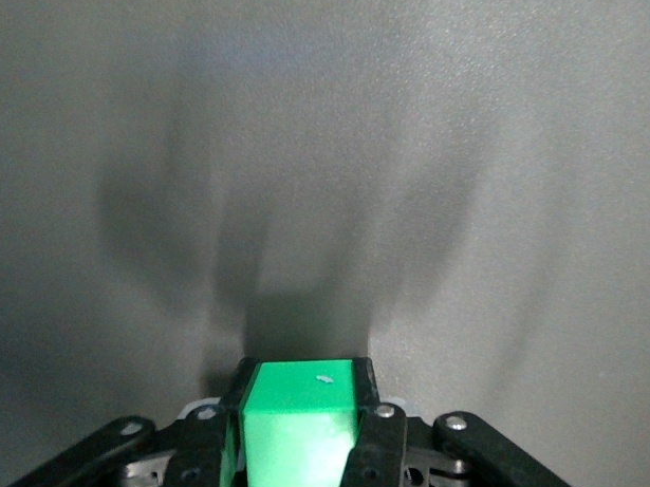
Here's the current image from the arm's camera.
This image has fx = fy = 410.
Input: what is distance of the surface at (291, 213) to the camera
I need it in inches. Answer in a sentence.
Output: The surface at (291, 213) is at a depth of 6 in.
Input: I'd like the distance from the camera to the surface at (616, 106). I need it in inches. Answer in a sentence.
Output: The camera sees the surface at (616, 106) at a depth of 6 in.
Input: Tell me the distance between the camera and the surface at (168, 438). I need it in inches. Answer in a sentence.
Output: Looking through the camera, the surface at (168, 438) is about 5 in away.
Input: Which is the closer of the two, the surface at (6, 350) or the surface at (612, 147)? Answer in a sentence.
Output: Looking at the surface at (6, 350) and the surface at (612, 147), what sits nearer the lens is the surface at (612, 147).
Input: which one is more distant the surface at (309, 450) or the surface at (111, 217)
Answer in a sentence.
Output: Seen from the camera, of the surface at (309, 450) and the surface at (111, 217) the further one is the surface at (111, 217).
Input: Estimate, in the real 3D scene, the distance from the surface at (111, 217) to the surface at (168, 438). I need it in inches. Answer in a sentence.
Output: The straight-line distance between the surface at (111, 217) and the surface at (168, 438) is 3 in.
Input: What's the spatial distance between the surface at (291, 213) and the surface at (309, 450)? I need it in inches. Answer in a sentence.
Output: The distance separating the surface at (291, 213) and the surface at (309, 450) is roughly 3 in.
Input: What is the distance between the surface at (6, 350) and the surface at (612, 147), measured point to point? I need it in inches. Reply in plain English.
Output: Straight-line distance, the surface at (6, 350) to the surface at (612, 147): 10 in.
